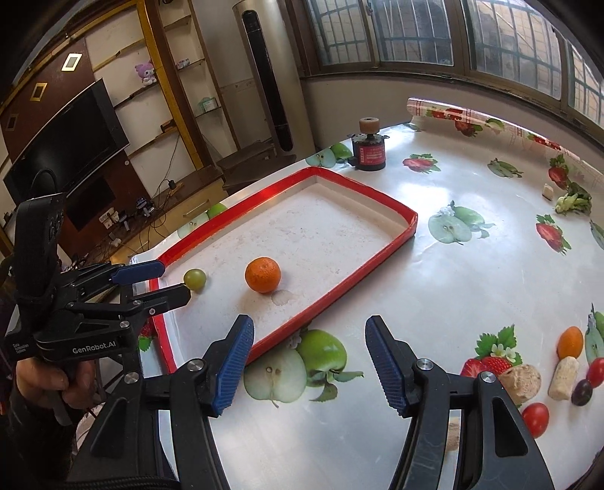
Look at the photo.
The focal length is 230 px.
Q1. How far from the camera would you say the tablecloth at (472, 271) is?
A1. About 20.3 centimeters from the camera.

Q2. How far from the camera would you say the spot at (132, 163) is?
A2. About 143.1 centimeters from the camera.

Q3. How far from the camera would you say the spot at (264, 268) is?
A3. About 22.6 centimeters from the camera.

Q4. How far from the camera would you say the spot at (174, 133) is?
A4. About 152.7 centimeters from the camera.

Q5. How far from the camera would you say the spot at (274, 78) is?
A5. About 138.2 centimeters from the camera.

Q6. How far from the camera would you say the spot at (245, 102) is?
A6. About 172.9 centimeters from the camera.

